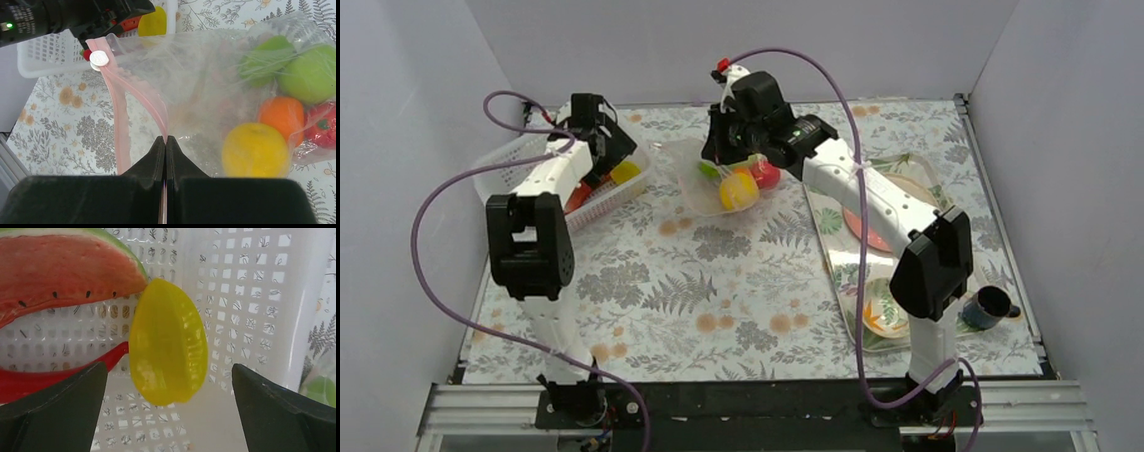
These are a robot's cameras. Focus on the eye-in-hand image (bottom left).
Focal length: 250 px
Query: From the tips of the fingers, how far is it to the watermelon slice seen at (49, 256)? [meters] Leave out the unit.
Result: 0.096
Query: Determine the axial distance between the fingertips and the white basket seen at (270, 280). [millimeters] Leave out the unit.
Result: 43
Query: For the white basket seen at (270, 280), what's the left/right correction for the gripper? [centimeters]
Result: right: 6.2
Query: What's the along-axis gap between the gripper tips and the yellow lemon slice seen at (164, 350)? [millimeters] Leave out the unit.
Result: 24
